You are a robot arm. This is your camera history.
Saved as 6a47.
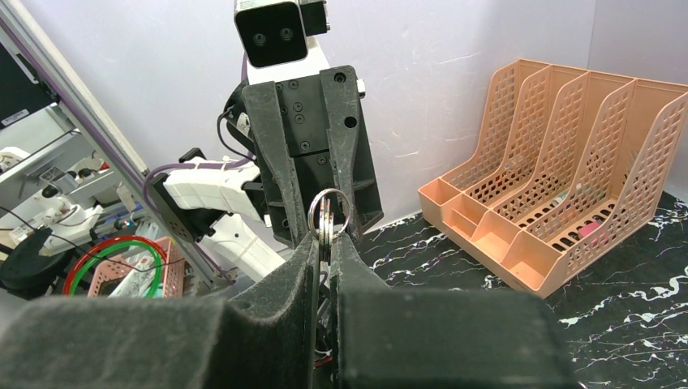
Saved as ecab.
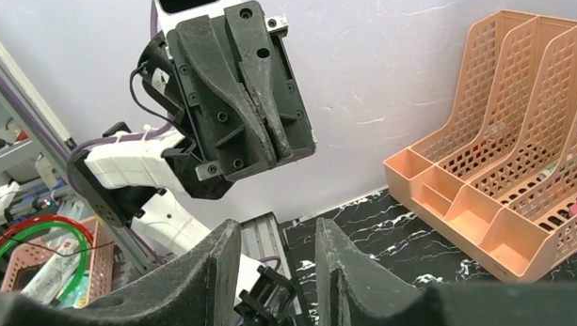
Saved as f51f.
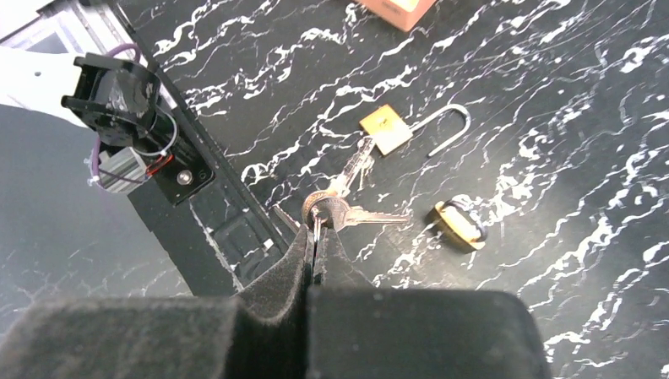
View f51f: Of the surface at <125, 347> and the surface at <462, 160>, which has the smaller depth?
The surface at <125, 347>
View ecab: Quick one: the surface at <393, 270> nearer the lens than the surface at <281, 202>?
Yes
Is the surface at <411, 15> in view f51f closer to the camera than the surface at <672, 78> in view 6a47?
Yes
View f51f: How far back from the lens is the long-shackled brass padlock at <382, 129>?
18.8 inches
